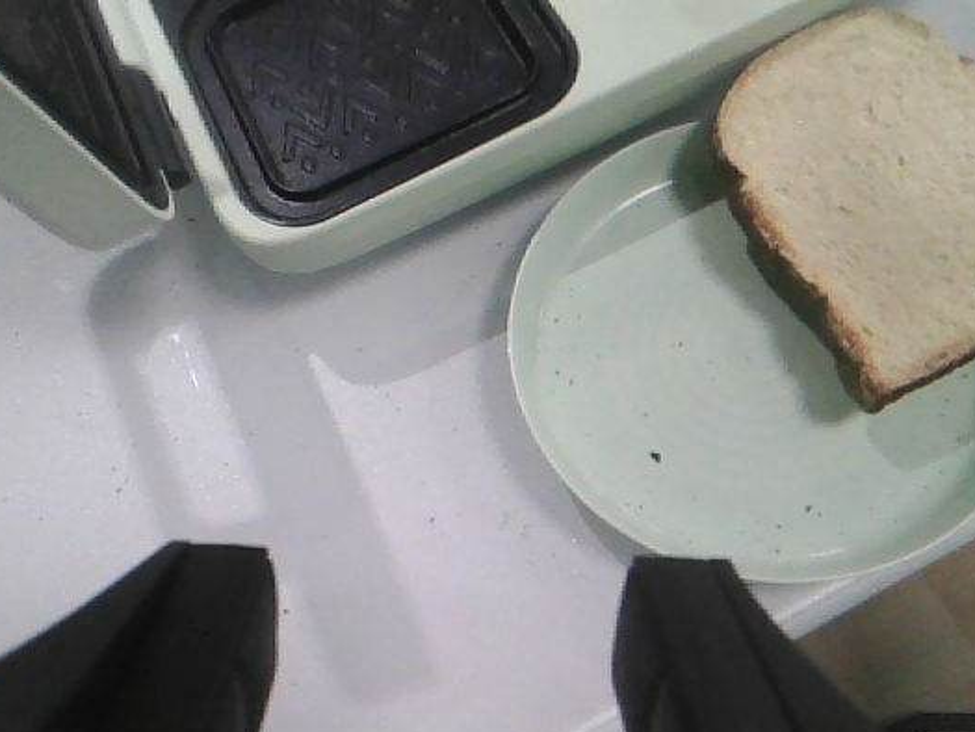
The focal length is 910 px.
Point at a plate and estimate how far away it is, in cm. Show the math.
Pixel: (697, 417)
Opposite edges: (527, 247), (967, 517)
Apparent size = √((967 - 527)² + (517 - 247)²) = 516 px
True size ≈ 18.1 cm
Depth = focal length · true size / apparent size = 910 · 18.1 / 516 = 31.9 cm
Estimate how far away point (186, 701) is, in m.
0.085
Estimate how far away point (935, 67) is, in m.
0.349
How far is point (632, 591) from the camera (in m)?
0.110
